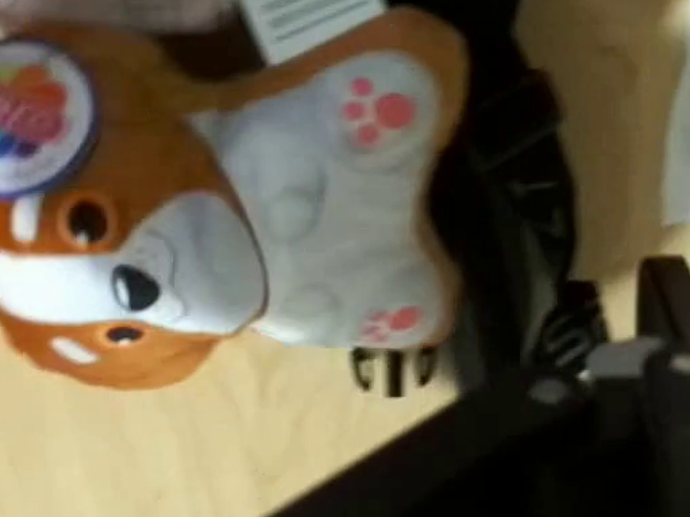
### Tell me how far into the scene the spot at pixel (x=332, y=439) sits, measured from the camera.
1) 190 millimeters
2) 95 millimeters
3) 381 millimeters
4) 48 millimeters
3)

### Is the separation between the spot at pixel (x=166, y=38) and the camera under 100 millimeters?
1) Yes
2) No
2)

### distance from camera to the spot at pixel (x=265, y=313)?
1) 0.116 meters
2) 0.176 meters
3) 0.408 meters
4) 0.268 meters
4)

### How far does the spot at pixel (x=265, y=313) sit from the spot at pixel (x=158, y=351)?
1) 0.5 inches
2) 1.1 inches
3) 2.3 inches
2)

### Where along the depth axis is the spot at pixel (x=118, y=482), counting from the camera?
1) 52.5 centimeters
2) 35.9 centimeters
2)

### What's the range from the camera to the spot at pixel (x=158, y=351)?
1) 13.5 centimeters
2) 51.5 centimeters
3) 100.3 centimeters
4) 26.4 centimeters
4)

